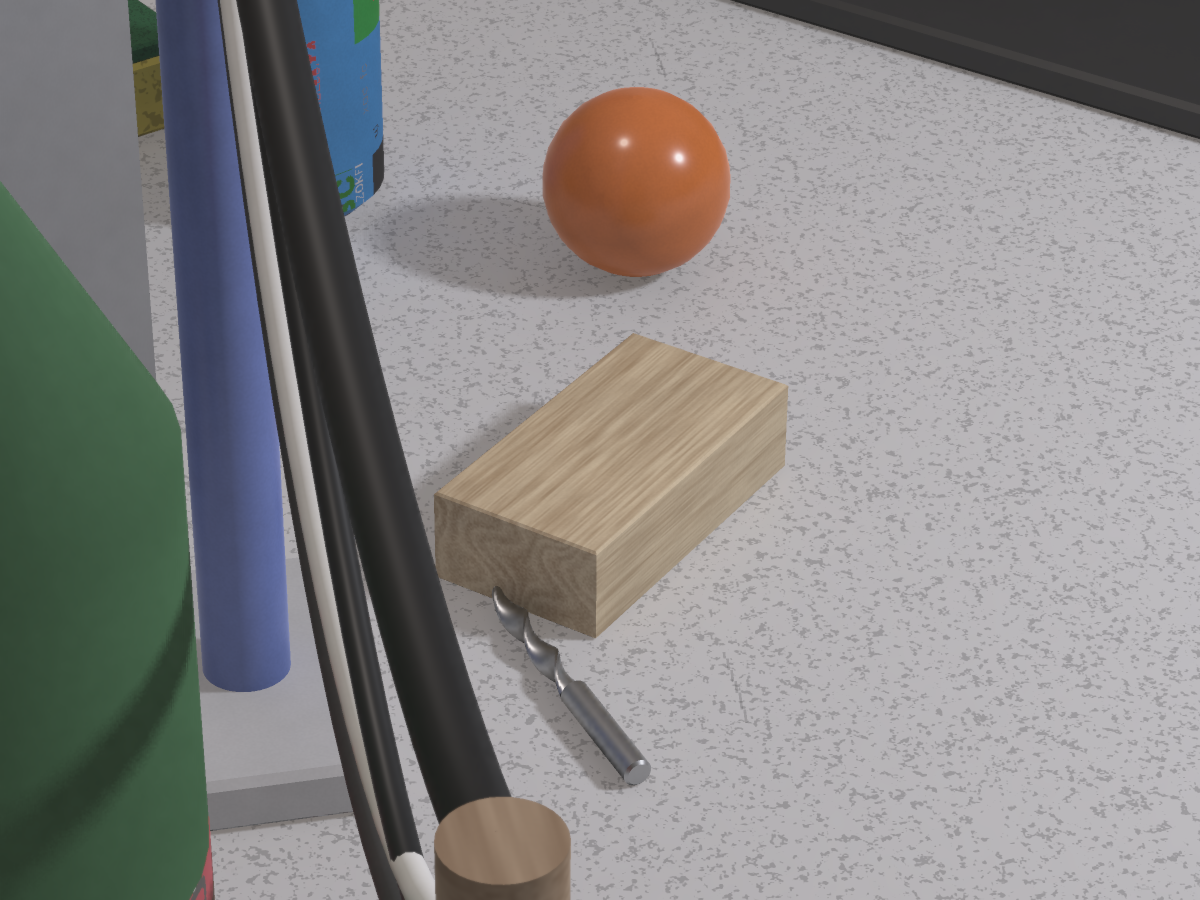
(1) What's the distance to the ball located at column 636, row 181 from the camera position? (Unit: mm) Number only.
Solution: 991
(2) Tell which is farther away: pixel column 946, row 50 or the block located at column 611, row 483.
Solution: pixel column 946, row 50
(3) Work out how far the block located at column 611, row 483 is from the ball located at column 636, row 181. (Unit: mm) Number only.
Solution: 138
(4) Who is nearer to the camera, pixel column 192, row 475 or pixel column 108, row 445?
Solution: pixel column 108, row 445
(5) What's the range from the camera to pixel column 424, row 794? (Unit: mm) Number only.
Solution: 820
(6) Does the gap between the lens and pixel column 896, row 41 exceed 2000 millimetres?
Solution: No
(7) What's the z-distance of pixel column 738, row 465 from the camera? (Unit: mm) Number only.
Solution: 915
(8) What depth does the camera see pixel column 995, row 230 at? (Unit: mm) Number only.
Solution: 1054
